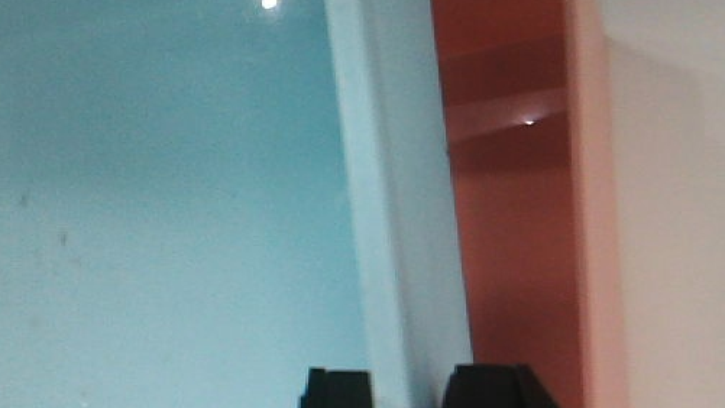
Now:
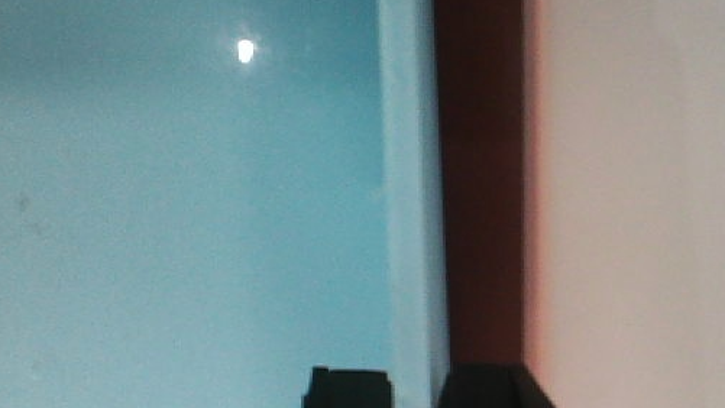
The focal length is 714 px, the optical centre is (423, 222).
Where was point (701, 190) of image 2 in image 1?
out of view
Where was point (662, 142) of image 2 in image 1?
[703, 208]
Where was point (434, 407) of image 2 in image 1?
on the gripper
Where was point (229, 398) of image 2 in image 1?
out of view
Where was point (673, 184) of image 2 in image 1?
[716, 242]
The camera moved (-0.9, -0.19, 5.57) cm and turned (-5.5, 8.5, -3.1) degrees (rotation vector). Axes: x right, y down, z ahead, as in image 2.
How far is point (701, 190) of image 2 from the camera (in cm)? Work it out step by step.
In image 1: out of view, so can't triangulate
Depth by eye ≈ 21.7 cm
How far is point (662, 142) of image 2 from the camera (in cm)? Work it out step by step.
In image 1: (703, 208)
Lens distortion: small
Without the rotation = (703, 208) rotated by (5.5, -8.5, 3.1) degrees = (590, 153)
Shift in x = 590 − 662 = -72 px
Pixels from centre = 590 − 423 = 167 px
Depth = (focal length × move right − pixels from centre × move ahead) / shift = (714 × (-0.9) − 167 × 5.57) / (-72) = (-642.6 − 930.19) / (-72) = -1572.79 / (-72) = 21.8 cm
